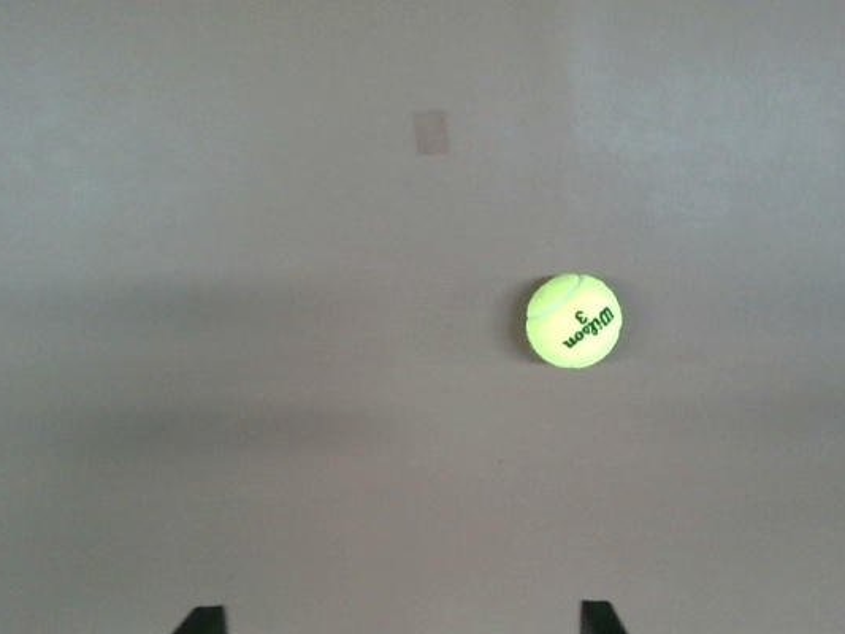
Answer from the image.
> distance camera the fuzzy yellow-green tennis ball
16.6 inches
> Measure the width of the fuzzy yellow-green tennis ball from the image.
2.6 inches
